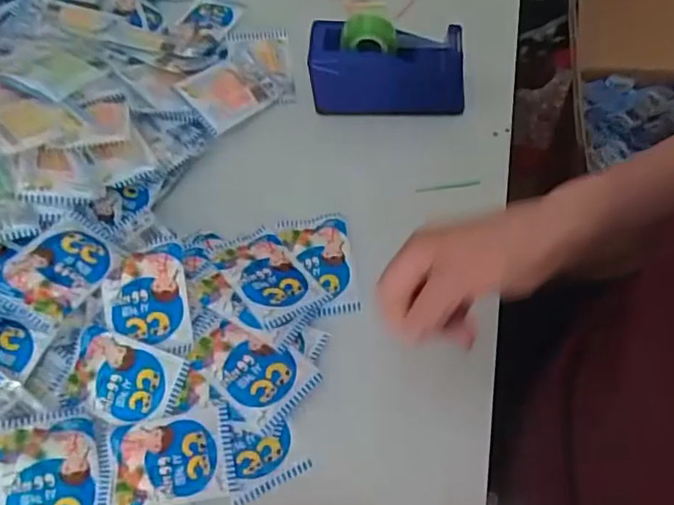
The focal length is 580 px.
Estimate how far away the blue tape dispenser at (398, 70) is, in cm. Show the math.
Edge pixels: (308, 67), (464, 67)
Real size ≈ 15.2 cm
Size in the image = 464 - 308 = 156 px
Distance from the camera = focal length × real size / size in the image = 580 × 15.2 / 156 = 56.5 cm
